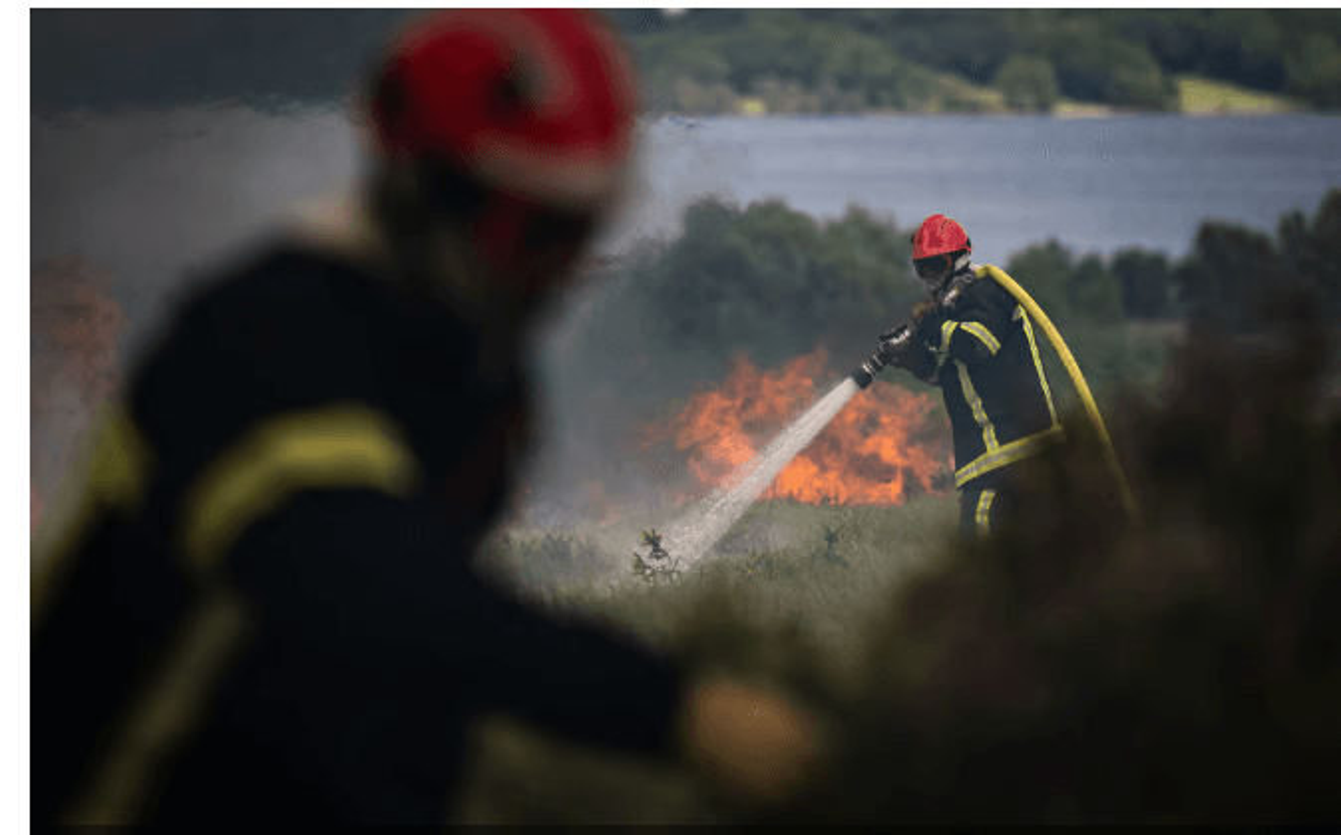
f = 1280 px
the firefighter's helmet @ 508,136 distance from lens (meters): 1.2
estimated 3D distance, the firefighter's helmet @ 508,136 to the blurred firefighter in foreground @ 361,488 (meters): 0.4
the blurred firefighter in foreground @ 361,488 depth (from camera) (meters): 1.3
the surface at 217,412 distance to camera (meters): 1.3
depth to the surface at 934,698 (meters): 1.2
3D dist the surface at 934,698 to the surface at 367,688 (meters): 0.5
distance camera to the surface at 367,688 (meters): 1.2
